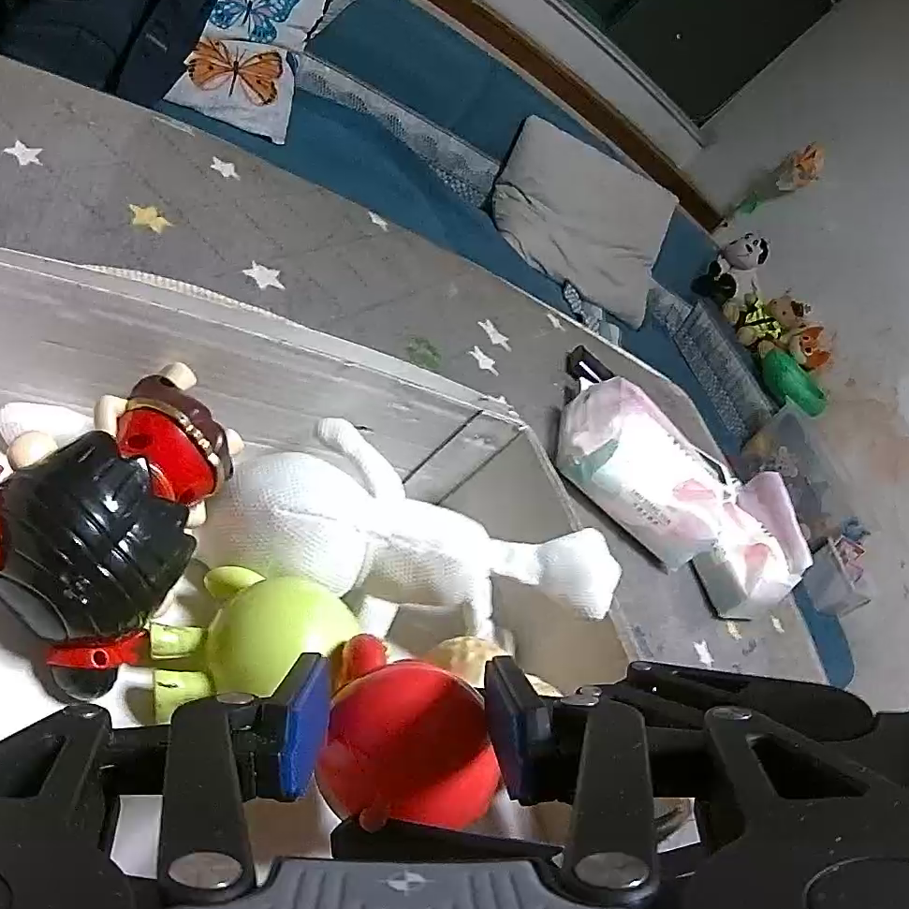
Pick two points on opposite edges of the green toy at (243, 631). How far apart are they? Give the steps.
Real size ≈ 6.0 cm
Edge pixels: (151, 655), (345, 605)
Size in pixels = √((345 - 151)² + (655 - 605)²) = 200 px
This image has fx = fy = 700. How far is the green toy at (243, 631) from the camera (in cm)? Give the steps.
Depth = focal length · real size / size in pixels = 700 · 6.0 / 200 = 21.0 cm
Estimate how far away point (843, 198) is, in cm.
204.9
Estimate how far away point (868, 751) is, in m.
0.156
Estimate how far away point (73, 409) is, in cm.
22.0
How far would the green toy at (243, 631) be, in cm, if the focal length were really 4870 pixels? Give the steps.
Depth = focal length · real size / size in pixels = 4870 · 6.0 / 200 = 146.1 cm
